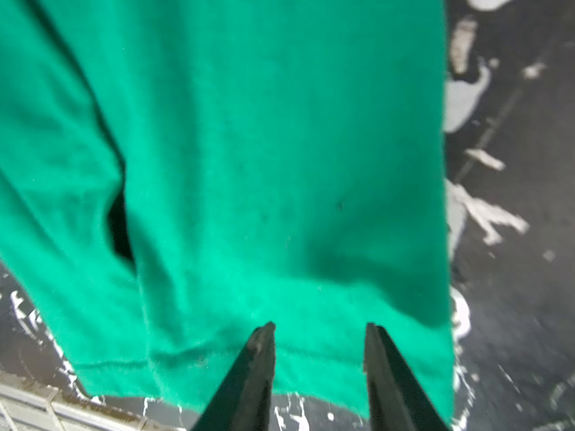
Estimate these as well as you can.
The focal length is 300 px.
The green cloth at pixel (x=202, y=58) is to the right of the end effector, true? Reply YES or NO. NO
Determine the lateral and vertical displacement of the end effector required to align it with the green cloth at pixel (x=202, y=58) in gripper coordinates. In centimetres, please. left 3.7 centimetres; up 7.7 centimetres
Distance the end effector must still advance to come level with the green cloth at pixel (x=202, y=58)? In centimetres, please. 3.2 centimetres
